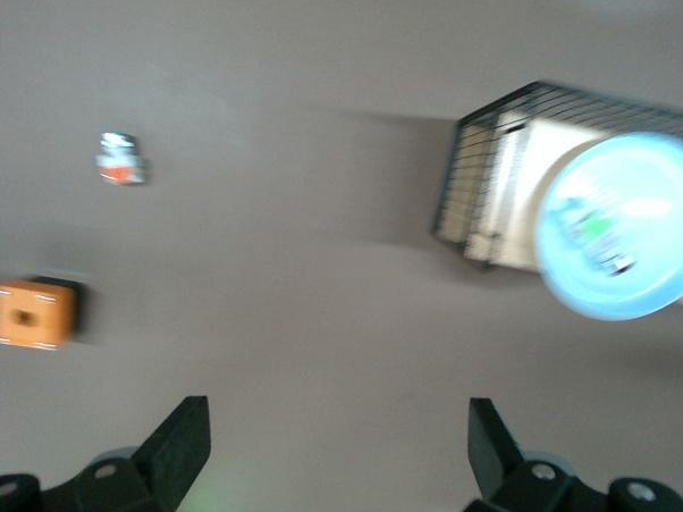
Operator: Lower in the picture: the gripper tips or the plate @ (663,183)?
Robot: the gripper tips
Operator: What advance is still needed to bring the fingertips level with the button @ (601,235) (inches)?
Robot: 11.1
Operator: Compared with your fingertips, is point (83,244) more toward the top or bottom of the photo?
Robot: top
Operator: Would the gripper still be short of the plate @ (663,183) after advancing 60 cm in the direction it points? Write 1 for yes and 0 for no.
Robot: 0
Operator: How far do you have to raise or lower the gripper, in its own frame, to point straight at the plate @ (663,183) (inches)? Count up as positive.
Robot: 4.3
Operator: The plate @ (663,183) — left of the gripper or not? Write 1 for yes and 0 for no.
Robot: 0
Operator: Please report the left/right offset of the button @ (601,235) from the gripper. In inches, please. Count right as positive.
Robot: 9.7
